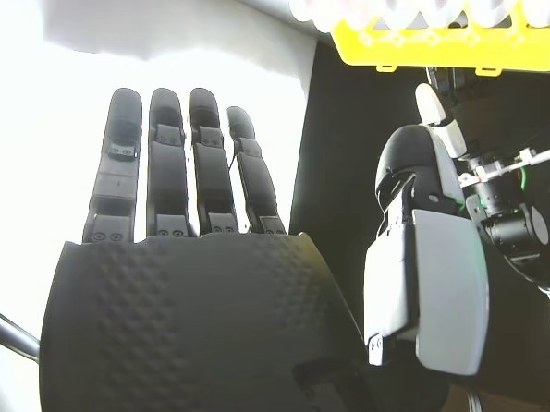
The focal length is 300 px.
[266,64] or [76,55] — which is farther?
[266,64]

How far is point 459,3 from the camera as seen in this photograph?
0.252m

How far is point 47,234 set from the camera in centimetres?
35.2

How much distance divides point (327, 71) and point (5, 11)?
50.0cm

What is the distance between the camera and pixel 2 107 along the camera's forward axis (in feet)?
1.009

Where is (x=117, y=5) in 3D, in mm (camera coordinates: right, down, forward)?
(-197, -252, 357)

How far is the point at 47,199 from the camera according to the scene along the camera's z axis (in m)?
0.347

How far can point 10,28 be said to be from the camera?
29.9 cm

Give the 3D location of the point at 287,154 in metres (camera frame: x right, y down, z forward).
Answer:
(0.023, -0.101, 0.578)

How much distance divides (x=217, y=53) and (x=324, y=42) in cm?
24.5

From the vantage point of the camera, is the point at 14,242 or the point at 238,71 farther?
the point at 238,71

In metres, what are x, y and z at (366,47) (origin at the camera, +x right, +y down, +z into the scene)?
(0.128, -0.221, 0.404)

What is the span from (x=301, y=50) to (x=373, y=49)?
0.628 ft

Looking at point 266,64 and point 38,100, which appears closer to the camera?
point 38,100

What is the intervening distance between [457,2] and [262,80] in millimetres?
322

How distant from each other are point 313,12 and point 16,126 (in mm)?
356

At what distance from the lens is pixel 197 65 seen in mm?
435

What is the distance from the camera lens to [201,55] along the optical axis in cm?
43.6

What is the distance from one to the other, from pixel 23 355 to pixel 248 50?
532 millimetres

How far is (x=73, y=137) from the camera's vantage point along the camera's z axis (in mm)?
354

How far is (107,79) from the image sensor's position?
1.200 ft
